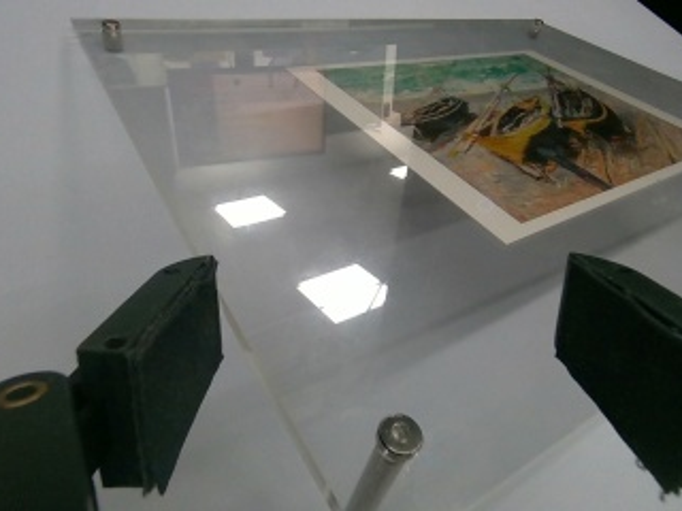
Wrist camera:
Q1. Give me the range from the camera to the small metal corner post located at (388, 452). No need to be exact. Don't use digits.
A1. Three inches

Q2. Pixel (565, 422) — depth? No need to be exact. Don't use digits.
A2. Seven inches

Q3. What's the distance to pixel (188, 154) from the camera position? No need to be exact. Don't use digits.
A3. Eight inches

